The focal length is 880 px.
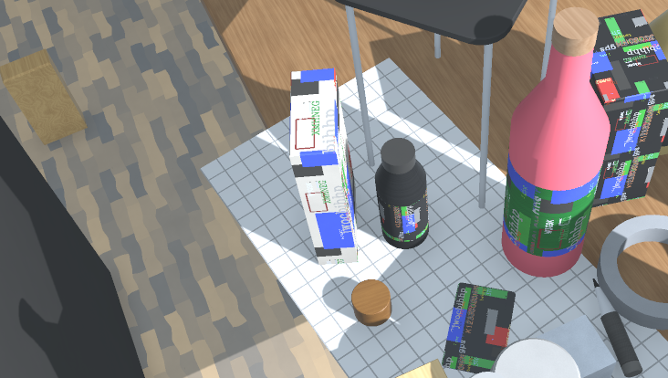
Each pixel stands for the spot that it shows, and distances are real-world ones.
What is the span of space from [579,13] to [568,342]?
0.29m

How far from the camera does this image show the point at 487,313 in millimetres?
812

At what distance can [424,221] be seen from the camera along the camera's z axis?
83.6 centimetres

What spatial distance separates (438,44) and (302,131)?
1.010 feet

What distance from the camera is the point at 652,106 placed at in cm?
73.7

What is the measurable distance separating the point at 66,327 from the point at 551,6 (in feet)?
2.77

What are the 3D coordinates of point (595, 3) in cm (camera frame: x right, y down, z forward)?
(30.0, -21.3, 100.6)

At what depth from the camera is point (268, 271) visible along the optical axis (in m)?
1.91

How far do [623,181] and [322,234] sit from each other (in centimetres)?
28.8

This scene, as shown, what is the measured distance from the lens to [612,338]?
2.535ft

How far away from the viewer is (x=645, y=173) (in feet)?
2.70

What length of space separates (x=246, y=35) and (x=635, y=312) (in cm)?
54.2

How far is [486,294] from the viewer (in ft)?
2.70

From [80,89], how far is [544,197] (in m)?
1.78

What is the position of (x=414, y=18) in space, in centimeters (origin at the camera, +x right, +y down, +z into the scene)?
(6.2, -13.0, 67.0)

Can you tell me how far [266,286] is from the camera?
1.89 meters

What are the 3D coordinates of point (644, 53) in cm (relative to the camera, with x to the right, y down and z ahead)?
(26.3, -11.5, 74.3)

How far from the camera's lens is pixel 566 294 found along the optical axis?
2.672 feet
